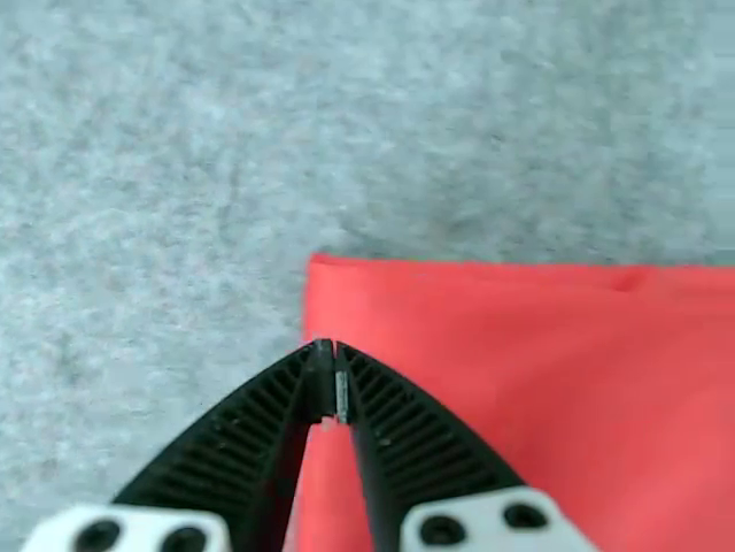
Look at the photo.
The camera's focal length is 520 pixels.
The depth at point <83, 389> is 17.5 cm.
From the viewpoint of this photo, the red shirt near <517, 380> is 18.2 cm away.
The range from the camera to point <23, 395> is 17.3 cm.
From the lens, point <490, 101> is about 17.1 cm away.
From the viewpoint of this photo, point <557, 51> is 17.0 cm away.
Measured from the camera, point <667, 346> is 18.1 cm away.
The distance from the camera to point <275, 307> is 17.6 cm.
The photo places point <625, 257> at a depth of 18.5 cm.
